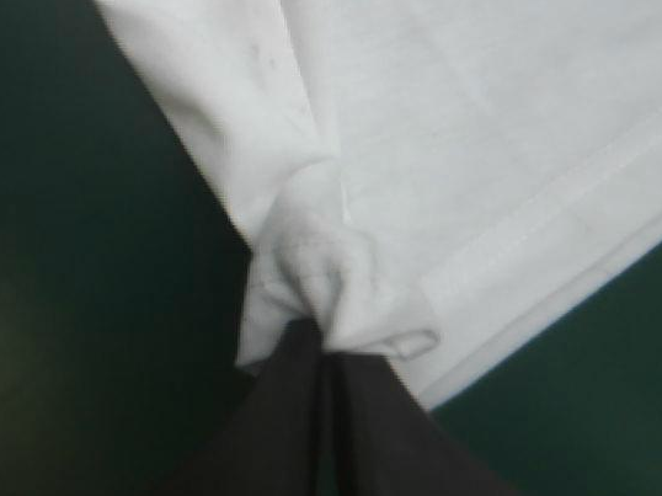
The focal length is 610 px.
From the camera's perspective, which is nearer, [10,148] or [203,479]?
[203,479]

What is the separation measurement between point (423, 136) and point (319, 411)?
0.09 m

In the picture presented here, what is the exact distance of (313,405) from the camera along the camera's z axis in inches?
3.61

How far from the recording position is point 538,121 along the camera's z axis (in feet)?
0.57

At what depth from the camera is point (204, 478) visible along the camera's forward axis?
0.07m

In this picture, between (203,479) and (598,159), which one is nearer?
(203,479)

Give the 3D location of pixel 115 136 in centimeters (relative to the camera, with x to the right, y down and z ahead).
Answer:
(-5.4, -2.8, 15.0)

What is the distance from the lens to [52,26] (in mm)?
144

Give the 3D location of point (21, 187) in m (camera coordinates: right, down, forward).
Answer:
(-0.075, -0.015, 0.148)

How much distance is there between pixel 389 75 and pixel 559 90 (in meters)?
0.05

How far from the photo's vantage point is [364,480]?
6.9 centimetres

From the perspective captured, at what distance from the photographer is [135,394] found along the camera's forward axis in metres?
0.16

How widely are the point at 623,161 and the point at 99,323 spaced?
150 mm

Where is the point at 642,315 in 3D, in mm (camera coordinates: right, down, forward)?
(91, 19, 181)

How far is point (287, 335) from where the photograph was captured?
0.11 meters

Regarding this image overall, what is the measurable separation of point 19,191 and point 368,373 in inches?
4.03

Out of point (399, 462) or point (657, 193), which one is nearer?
point (399, 462)

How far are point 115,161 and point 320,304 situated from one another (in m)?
0.07

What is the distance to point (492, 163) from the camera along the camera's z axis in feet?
0.55

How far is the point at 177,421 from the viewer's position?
0.528 feet

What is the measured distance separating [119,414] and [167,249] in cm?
4.3
